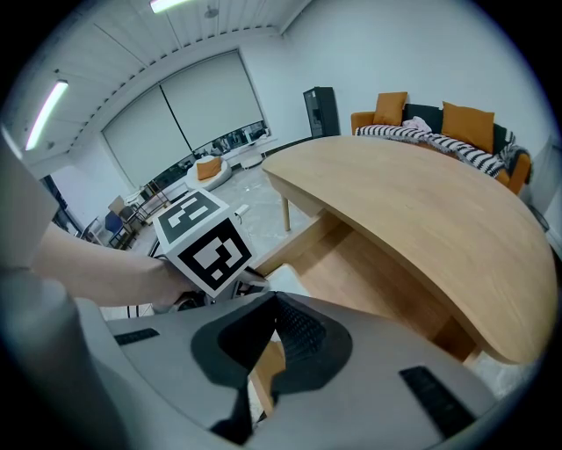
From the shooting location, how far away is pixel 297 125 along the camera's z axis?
8.457 feet

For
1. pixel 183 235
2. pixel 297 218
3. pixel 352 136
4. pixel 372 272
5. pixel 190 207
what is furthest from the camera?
pixel 297 218

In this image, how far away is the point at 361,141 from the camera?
1.411 ft

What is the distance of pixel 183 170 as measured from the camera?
2.479 m

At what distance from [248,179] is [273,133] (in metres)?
1.579

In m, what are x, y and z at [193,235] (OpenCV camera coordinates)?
(-0.063, 0.006, 0.090)

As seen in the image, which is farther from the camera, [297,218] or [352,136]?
[297,218]

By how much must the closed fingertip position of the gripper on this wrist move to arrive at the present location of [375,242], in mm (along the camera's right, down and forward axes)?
(129, -35, 36)

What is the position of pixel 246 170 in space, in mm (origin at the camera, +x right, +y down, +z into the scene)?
(-588, -1074, 2353)

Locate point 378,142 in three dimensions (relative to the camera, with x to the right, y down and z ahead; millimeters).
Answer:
(381, -321, 377)

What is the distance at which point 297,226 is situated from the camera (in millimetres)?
843

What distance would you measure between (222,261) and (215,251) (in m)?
0.012

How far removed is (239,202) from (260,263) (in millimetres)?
1244

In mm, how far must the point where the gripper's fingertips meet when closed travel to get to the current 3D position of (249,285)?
80

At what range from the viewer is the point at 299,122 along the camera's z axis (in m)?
2.547

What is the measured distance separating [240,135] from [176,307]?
3.289 meters

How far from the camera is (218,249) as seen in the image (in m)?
0.106

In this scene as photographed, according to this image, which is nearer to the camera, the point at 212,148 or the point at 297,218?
the point at 297,218

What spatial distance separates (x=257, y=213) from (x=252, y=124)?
8.457ft

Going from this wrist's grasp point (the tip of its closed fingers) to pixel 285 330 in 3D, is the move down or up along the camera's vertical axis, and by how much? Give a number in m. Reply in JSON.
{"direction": "down", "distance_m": 0.026}

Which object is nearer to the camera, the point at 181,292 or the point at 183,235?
the point at 183,235

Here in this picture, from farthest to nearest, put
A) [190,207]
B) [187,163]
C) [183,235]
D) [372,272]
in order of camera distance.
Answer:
[187,163] → [372,272] → [190,207] → [183,235]

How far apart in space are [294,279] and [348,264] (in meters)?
0.108

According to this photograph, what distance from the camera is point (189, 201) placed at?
119 mm

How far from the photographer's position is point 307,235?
0.265 metres

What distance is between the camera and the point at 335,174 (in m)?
0.273

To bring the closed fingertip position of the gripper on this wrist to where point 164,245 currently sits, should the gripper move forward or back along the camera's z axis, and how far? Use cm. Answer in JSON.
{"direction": "back", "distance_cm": 2.4}
